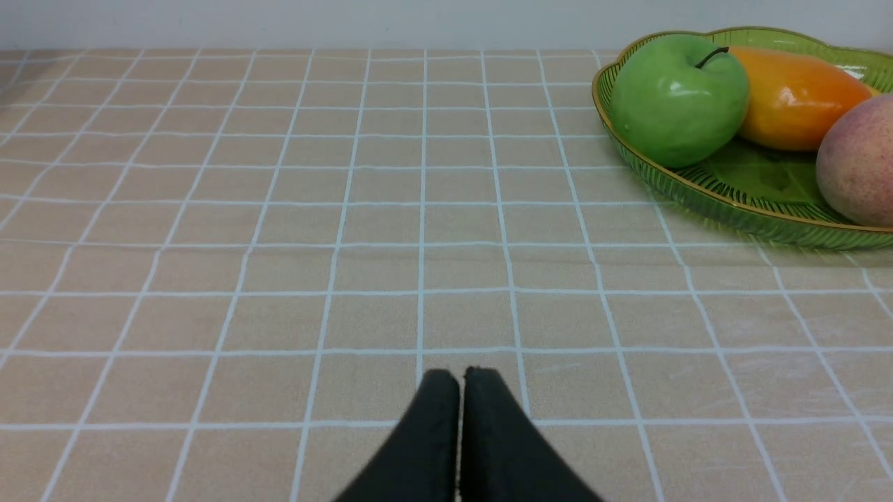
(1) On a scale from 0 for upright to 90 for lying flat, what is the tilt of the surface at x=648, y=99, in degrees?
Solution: 20
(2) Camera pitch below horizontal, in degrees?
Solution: 41
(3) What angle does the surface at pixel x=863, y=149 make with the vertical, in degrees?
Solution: 32
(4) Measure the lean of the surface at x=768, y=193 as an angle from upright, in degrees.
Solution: 88
